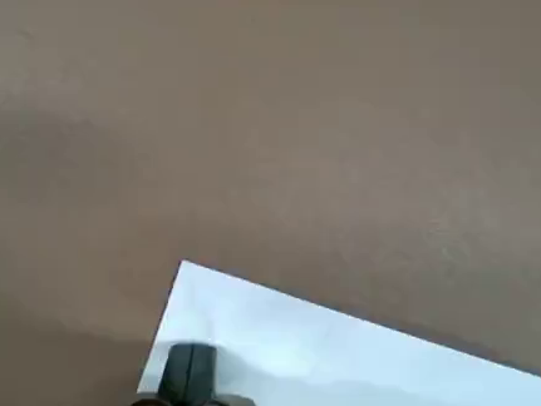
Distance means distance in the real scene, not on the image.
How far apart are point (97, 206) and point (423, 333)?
11.7 cm

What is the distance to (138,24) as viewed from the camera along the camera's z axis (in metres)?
0.149

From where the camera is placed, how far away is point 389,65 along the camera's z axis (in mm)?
166

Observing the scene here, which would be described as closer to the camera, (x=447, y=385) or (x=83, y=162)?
(x=83, y=162)

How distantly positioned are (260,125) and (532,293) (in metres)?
0.112

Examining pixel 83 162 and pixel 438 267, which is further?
pixel 438 267

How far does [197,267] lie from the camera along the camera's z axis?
0.500ft

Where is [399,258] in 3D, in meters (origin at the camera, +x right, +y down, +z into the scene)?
(0.043, 0.019, 0.168)

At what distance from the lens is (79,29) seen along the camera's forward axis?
5.72 inches

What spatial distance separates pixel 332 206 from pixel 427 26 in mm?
68

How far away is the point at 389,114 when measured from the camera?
0.546 feet

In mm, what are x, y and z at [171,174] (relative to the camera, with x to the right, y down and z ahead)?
(-32, -9, 152)

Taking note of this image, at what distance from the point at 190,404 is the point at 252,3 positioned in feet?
0.395

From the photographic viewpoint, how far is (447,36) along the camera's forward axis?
170mm

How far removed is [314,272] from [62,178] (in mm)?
86

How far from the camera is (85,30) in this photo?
146 mm

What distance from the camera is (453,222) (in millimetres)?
172

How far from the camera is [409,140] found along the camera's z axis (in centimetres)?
16.8

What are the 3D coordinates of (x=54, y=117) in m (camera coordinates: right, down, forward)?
(-0.066, -0.027, 0.144)

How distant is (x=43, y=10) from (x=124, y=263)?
0.082 m
